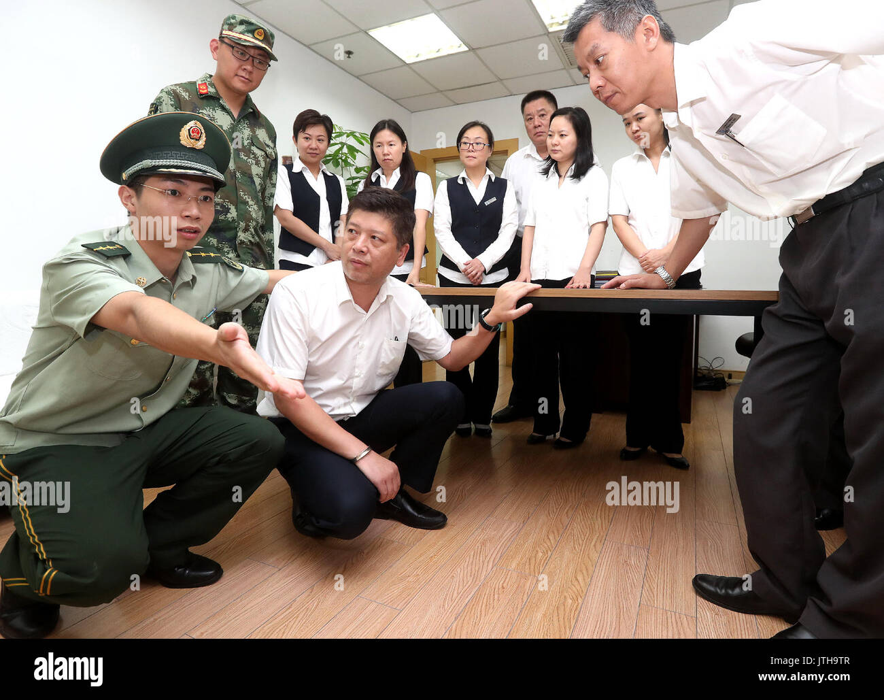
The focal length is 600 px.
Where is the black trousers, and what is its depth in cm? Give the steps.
Location: (379, 431)
Endpoints: (300, 502), (462, 396)
Span in pixels = √((462 − 300)² + (502 − 396)²) = 194 px
Real span ≈ 48.9 cm
Distance from the camera = focal length × real span / span in pixels = 600 × 48.9 / 194 = 151.2 cm
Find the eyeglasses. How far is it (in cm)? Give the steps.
Location: (185, 200)
Endpoints: (141, 186), (214, 203)
Span in pixels = √((214 − 141)² + (203 − 186)²) = 75 px
Real span ≈ 14.5 cm
Distance from the camera = focal length × real span / span in pixels = 600 × 14.5 / 75 = 116.0 cm
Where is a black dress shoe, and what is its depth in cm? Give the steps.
Location: (736, 596)
Endpoints: (693, 579), (797, 620)
Span in pixels = √((797 − 693)² + (620 − 579)²) = 112 px
Real span ≈ 22.3 cm
Distance from the camera = focal length × real span / span in pixels = 600 × 22.3 / 112 = 119.5 cm
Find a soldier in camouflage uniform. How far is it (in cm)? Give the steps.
Location: (241, 177)
Endpoints: (233, 14), (237, 407)
Span in pixels = √((237 − 233)² + (407 − 14)²) = 393 px
Real span ≈ 133.2 cm
Distance from the camera = focal length × real span / span in pixels = 600 × 133.2 / 393 = 203.4 cm
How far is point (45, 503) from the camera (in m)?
1.063
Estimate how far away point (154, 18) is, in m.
2.869
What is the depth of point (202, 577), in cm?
126.2
